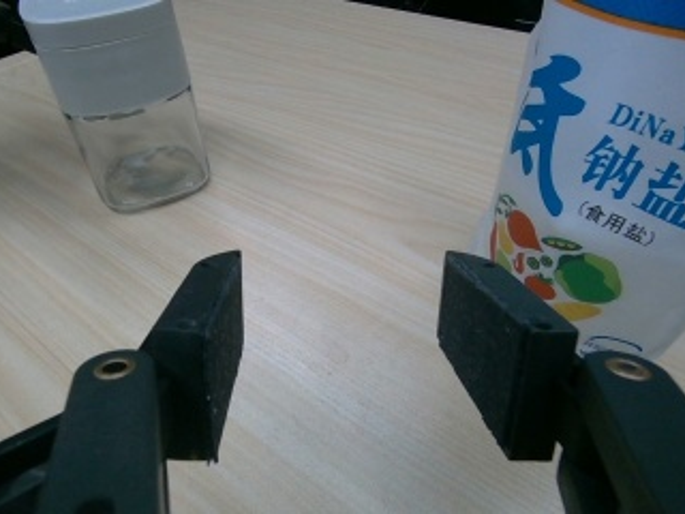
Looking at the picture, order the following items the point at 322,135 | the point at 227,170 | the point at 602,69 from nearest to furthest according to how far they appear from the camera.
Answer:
the point at 602,69, the point at 227,170, the point at 322,135

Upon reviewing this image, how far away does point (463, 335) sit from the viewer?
3.75 inches

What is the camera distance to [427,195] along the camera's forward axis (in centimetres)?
29.6

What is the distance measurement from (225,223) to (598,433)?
0.240 metres

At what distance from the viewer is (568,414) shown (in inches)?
2.90

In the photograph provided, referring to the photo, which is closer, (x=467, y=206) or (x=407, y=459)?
(x=407, y=459)

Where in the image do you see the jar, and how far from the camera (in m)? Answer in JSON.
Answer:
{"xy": [131, 108], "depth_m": 0.244}

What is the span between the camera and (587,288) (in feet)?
0.499

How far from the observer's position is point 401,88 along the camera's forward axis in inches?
15.93

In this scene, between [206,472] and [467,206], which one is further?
[467,206]

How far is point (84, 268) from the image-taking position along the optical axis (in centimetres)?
24.7

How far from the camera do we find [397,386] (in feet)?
0.662

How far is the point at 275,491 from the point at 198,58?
42.2 cm

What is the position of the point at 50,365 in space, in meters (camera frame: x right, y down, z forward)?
(-0.135, 0.050, 0.203)

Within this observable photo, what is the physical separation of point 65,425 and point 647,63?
0.145 meters

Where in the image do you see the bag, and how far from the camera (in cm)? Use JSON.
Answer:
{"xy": [632, 180], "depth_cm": 13.1}

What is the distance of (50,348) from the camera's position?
21.0 cm

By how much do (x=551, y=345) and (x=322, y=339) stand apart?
0.153 meters

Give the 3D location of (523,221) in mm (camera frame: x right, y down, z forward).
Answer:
(59, -12, 159)
